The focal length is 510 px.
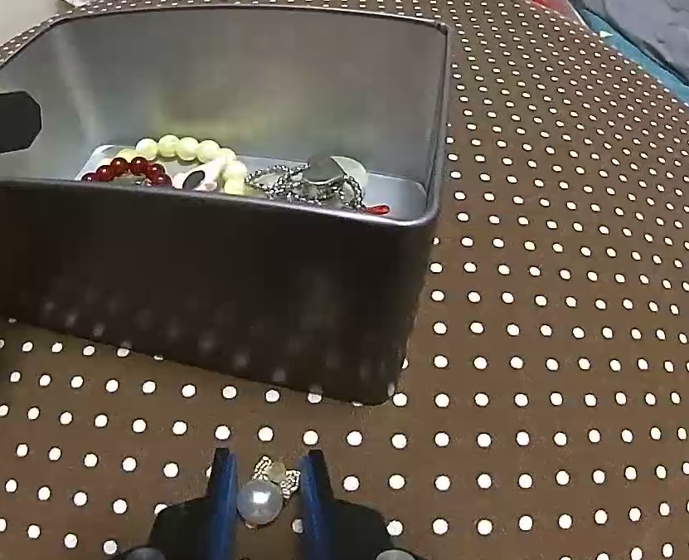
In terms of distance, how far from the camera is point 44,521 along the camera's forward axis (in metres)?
0.108

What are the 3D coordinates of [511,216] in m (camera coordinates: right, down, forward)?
(0.063, -0.024, 0.185)

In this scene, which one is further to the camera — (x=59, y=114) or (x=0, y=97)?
(x=59, y=114)

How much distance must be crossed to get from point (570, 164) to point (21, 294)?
21.8 cm

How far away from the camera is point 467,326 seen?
15.4 centimetres

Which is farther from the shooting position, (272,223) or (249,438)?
(249,438)

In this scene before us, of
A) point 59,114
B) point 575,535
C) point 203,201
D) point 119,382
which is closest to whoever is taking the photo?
point 203,201

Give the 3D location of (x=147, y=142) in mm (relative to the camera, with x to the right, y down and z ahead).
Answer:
(-77, -58, 192)

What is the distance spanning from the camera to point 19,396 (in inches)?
5.16

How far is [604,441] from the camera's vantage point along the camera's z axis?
131mm

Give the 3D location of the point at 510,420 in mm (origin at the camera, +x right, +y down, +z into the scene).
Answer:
(47, 38, 135)

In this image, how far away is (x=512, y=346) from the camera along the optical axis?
150mm

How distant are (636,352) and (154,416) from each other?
0.153 meters

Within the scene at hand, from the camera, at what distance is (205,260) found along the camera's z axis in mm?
102

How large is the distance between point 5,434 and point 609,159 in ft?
0.871

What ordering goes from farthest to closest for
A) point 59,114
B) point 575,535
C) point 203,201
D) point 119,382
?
point 59,114, point 119,382, point 575,535, point 203,201

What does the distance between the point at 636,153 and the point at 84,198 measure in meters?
0.243

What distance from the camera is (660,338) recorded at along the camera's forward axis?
6.10 inches

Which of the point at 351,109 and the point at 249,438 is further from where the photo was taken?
the point at 351,109

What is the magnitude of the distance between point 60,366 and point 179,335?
46 millimetres

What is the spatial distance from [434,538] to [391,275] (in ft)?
0.223

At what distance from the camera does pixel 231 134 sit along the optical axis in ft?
0.620

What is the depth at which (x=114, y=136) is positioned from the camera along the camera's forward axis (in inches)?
7.75
